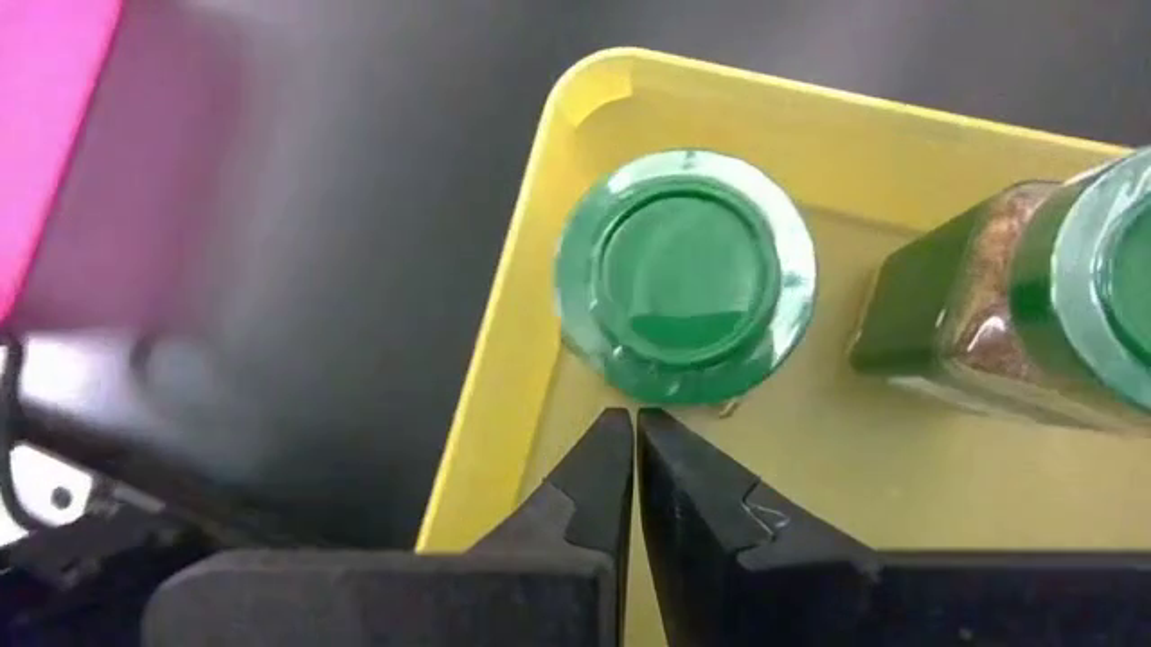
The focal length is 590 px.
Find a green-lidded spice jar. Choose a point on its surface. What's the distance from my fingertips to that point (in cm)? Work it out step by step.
Where the fingertips would meet: pixel (634, 431), depth ≈ 11.0 cm
Green-lidded spice jar: pixel (686, 259), depth ≈ 9.3 cm
Ahead = object depth − fingertip depth = 9.3 − 11.0 = -1.7 cm
Right of the fingertips ≈ 0.7 cm
Down from the fingertips ≈ -3.0 cm
Distance = √(ahead² + right² + down²) = √((-1.7)² + 0.7² + (-3.0)²) = 3.5 cm
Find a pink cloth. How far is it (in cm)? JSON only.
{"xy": [54, 29], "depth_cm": 23.4}
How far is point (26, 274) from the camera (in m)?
0.250
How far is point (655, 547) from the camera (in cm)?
8.8
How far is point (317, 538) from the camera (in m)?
0.221
